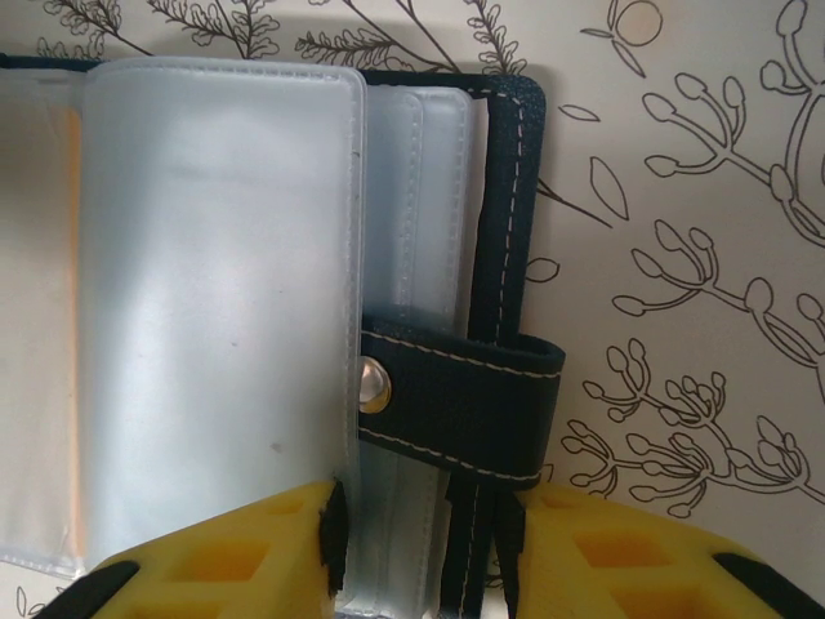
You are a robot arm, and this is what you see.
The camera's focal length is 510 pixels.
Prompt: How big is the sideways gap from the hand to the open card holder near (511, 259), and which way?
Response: 14 millimeters right.

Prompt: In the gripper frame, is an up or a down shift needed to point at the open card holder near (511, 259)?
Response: Up.

